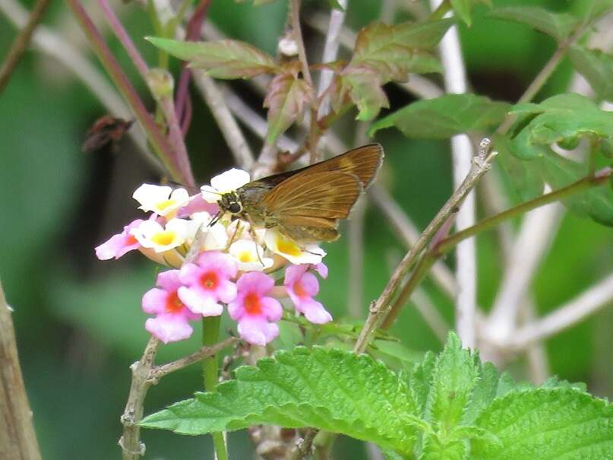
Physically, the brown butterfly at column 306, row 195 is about 27 millimeters in length.
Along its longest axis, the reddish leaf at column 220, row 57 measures 21 millimeters.
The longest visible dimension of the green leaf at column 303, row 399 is 36 millimeters.
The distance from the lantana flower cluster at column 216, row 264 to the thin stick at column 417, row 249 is 27 millimeters.
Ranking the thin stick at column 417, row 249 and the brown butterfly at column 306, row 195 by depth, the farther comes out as the brown butterfly.
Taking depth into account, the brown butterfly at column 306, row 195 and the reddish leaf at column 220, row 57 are 27 millimeters apart.
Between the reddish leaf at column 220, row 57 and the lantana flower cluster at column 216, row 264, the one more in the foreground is the lantana flower cluster.
